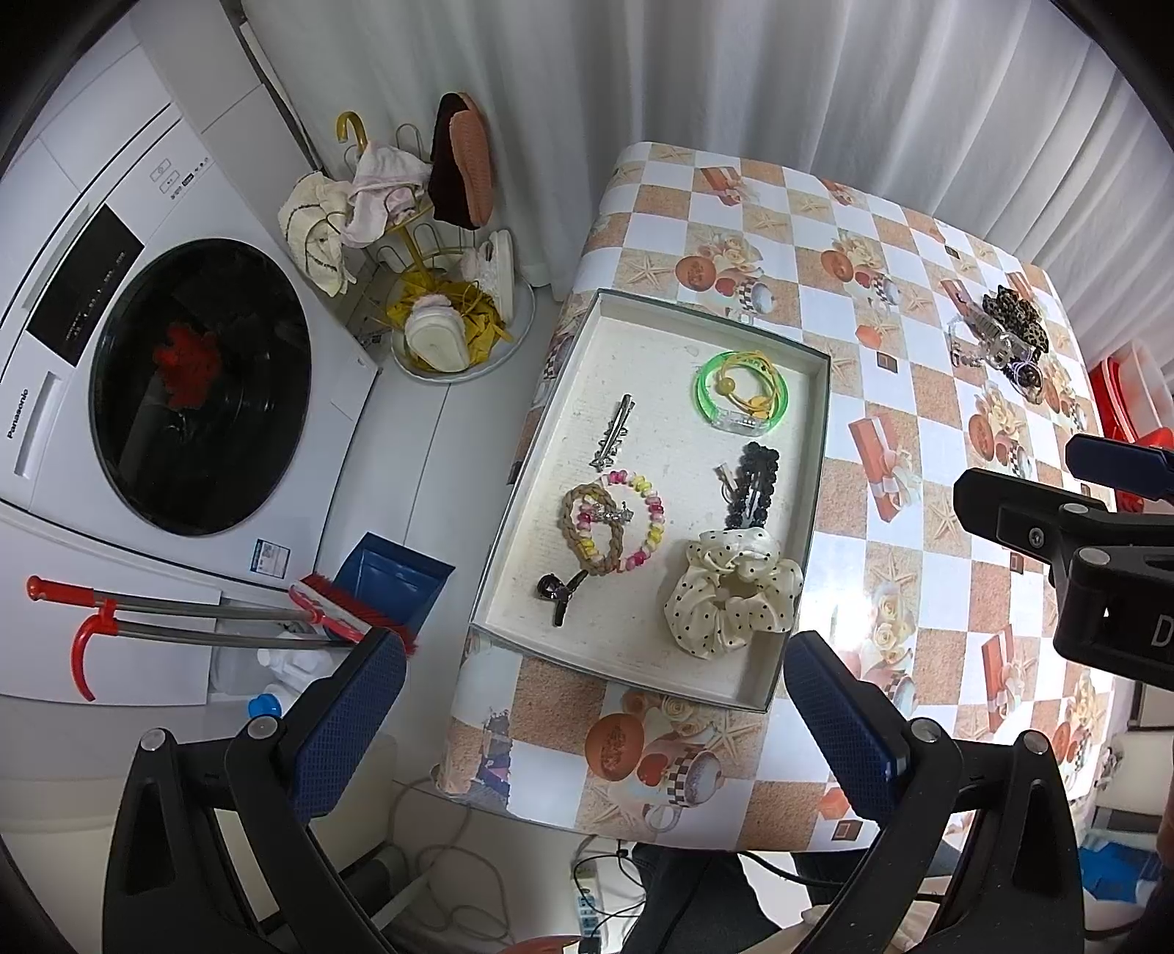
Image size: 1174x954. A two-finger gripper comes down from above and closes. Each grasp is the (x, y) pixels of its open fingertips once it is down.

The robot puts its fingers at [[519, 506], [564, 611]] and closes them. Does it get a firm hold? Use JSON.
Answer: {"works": false, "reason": "finger_hits_object"}

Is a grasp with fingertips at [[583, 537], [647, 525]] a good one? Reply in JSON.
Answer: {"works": false, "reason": "too_narrow"}

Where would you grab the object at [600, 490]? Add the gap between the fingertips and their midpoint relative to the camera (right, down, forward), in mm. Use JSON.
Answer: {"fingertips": [[565, 487], [616, 586]], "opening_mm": 85, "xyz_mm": [-2, 25, 336]}

